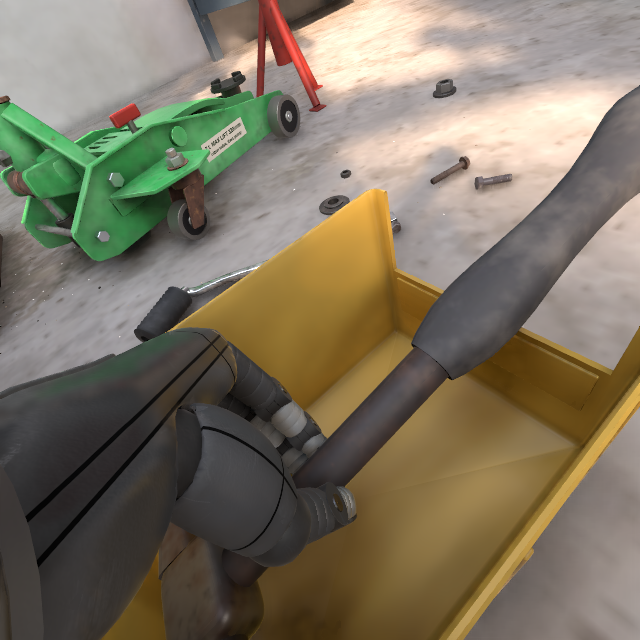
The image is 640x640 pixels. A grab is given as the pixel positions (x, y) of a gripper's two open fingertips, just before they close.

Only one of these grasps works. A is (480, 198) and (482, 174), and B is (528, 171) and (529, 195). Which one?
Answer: A

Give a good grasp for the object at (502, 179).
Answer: [[483, 173], [488, 198]]

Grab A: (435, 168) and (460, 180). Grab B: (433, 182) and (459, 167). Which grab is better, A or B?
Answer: A

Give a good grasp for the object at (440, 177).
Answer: [[438, 165], [462, 182]]

